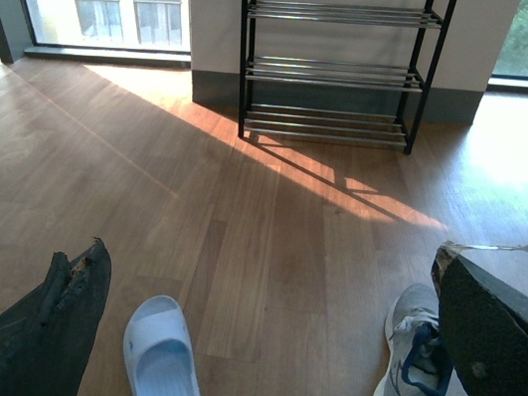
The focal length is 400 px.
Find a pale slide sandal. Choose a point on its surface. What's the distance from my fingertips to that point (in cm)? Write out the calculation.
Where the fingertips would meet: at (267, 256), depth ~ 10.2 cm
Pale slide sandal: at (158, 357), depth ~ 57.0 cm
Ahead = object depth - fingertip depth = 57.0 - 10.2 = 46.8 cm
Right of the fingertips ~ -11.6 cm
Down from the fingertips ~ 24.6 cm
Total distance = sqrt(ahead**2 + right**2 + down**2) = sqrt(46.8**2 + (-11.6)**2 + 24.6**2) = 54.1 cm
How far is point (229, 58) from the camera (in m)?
1.311
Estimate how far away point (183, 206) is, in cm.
88.9
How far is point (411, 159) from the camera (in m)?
1.071
